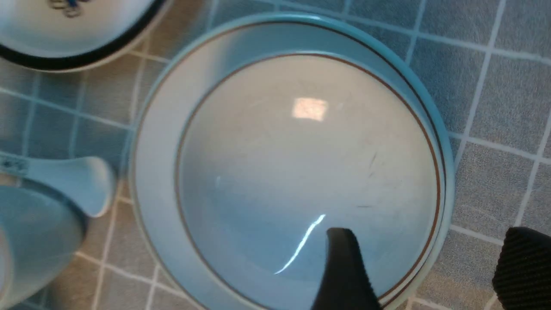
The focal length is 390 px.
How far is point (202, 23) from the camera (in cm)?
23.7
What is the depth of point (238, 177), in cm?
22.9
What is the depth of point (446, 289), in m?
0.218
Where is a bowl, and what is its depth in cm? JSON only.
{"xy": [292, 164], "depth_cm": 22.3}
